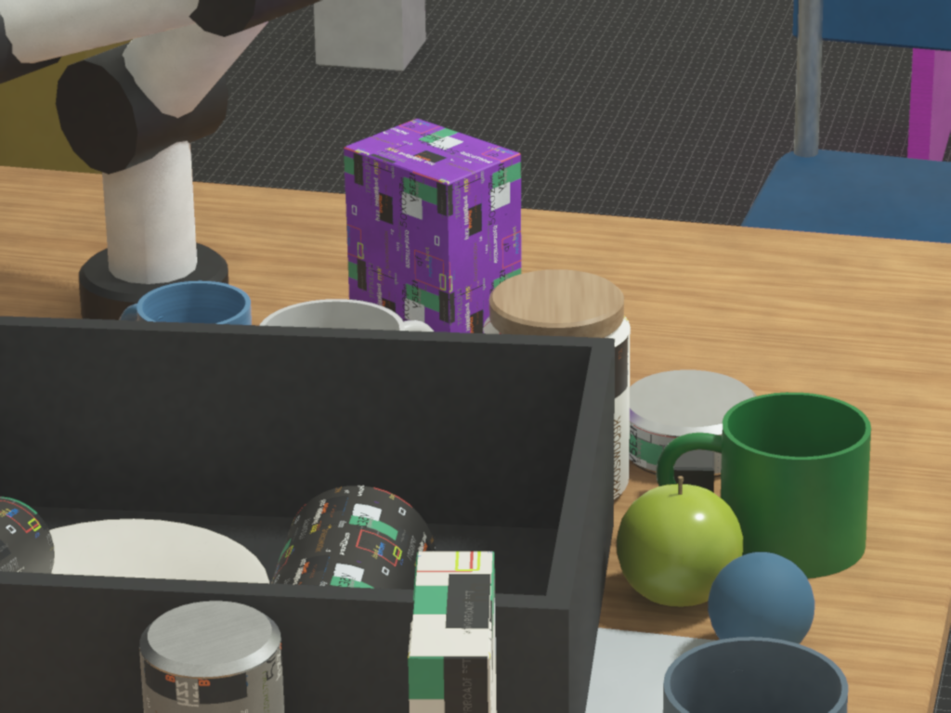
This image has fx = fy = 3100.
Give the 3D distance separating the mug at pixel (791, 491) and the spot at (195, 269).

0.50 m.

Which one's further back, the spot at (342, 285) or the ball at pixel (762, 599)?

The spot at (342, 285).

What is the depth value of the spot at (846, 394)?

1.94 m.

1 m — is the mug at pixel (791, 491) closer than that to the camera?

No.

